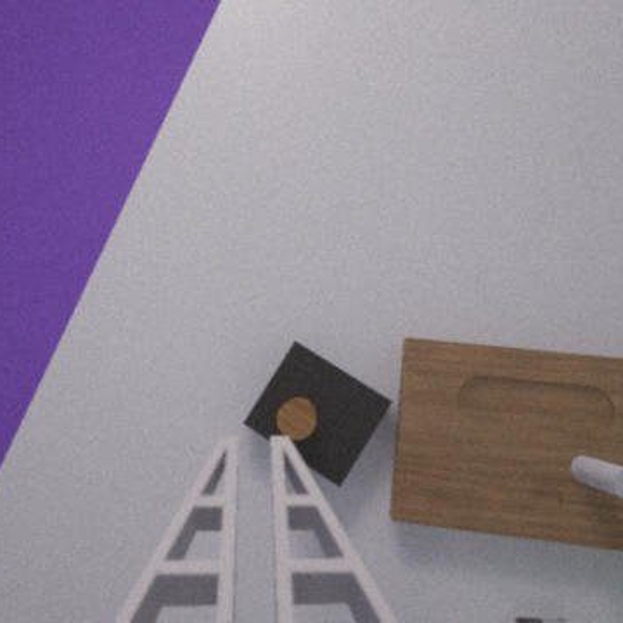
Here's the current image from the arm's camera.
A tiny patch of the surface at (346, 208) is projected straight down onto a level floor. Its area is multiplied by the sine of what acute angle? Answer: 90°
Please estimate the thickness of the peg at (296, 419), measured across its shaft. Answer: 0.029 metres
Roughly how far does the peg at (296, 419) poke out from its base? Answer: 0.045 metres
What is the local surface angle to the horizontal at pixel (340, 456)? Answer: 0°
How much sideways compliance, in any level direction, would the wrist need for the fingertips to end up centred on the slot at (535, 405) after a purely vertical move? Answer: 0.184 metres
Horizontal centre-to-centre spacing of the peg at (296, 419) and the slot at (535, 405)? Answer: 0.187 metres
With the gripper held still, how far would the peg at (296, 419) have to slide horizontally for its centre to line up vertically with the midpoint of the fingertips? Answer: 0.013 metres
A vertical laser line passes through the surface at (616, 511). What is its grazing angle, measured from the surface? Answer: 90°
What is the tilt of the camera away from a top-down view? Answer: 7°
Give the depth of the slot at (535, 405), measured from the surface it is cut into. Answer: 0.005 metres
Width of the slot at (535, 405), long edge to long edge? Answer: 0.039 metres
